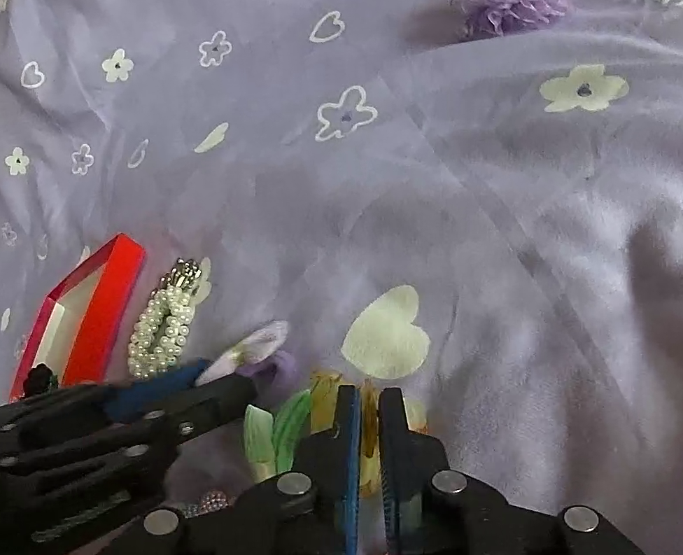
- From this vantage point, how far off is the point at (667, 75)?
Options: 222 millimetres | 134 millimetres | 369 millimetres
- 134 millimetres
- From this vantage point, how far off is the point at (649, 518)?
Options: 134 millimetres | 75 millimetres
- 75 millimetres
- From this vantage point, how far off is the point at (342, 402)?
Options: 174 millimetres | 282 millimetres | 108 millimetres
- 108 millimetres
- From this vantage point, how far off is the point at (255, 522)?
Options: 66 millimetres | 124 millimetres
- 66 millimetres
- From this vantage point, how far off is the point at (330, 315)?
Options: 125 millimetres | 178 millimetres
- 178 millimetres
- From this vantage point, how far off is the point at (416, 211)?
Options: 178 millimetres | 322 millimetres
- 178 millimetres
